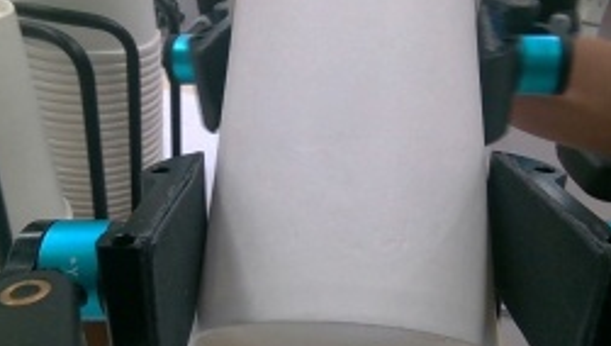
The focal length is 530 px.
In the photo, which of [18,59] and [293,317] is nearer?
[293,317]

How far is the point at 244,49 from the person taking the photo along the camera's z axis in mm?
120

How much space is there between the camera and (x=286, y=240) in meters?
0.087

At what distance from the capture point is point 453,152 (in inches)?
3.75

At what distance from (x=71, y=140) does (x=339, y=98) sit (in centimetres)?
21.2

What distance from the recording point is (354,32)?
10.0 cm

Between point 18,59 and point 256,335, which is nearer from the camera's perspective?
point 256,335

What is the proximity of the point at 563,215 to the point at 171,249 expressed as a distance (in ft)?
0.201

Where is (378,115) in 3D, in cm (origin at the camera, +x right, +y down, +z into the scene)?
(1.3, -1.0, 9.3)

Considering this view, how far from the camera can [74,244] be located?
0.274ft

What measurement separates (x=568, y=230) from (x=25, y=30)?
21.8 cm

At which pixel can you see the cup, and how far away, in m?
[344,140], 0.091 m

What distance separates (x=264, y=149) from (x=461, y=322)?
0.044 meters

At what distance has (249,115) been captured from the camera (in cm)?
10.1

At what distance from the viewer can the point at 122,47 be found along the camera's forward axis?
10.04 inches

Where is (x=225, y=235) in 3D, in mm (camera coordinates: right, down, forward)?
(-14, 11, 94)

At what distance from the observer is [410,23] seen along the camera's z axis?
4.11 inches

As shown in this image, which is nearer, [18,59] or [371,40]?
[371,40]
